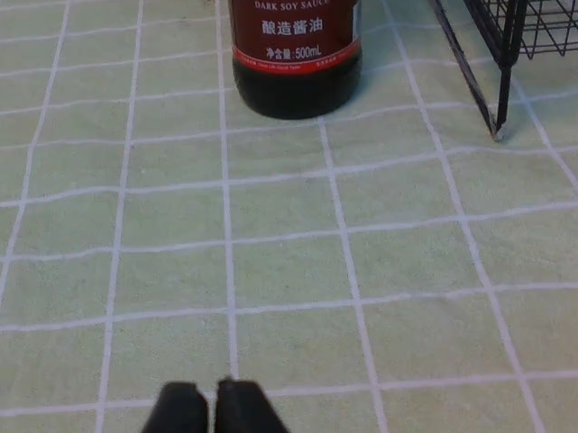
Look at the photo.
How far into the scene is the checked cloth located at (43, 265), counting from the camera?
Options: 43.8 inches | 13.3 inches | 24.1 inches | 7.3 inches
13.3 inches
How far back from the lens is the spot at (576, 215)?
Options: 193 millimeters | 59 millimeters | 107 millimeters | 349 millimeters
349 millimeters
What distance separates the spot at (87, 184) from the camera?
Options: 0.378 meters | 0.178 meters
0.378 meters
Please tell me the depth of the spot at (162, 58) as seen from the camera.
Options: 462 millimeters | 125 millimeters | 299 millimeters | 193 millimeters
462 millimeters
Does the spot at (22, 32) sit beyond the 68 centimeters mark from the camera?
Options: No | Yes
No
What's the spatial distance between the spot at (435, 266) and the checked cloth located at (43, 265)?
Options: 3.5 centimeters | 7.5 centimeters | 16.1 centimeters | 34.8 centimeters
16.1 centimeters
